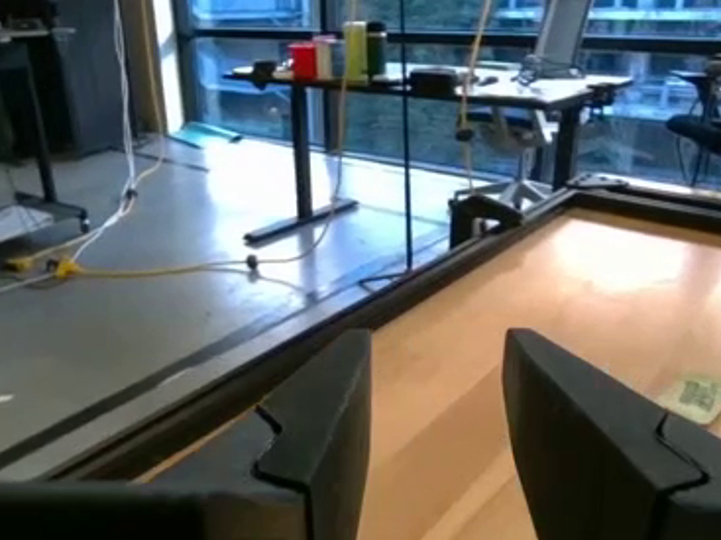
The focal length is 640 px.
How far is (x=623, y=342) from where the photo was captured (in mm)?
482

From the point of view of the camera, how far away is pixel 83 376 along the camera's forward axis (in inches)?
65.01

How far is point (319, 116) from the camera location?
3.172 m

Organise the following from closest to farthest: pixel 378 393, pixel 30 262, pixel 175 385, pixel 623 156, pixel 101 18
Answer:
pixel 378 393
pixel 175 385
pixel 30 262
pixel 623 156
pixel 101 18

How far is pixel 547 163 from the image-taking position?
2.318m

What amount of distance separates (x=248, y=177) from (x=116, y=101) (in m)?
0.918

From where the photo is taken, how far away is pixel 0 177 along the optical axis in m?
3.032

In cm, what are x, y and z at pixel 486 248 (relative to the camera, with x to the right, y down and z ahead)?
(12.0, -2.1, 60.6)

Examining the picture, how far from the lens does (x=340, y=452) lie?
0.245 ft

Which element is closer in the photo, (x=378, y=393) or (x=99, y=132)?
(x=378, y=393)

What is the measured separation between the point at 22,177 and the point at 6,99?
1.291ft

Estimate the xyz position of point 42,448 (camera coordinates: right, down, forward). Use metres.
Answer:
(-0.694, 0.389, 1.397)

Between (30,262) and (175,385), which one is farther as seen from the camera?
(30,262)

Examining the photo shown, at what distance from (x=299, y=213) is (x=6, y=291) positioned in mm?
1080

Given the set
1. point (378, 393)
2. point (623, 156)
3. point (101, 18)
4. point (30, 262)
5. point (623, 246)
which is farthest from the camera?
point (101, 18)

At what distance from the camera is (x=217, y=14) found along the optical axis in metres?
3.509

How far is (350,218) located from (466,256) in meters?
2.121

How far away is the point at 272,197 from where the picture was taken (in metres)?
2.896

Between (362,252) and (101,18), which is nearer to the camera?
(362,252)

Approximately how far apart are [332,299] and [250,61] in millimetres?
1951

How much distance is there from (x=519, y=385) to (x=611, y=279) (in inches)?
20.46

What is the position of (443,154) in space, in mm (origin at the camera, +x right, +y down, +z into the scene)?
(388, -546, 2976)

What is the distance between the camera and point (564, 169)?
1922 millimetres
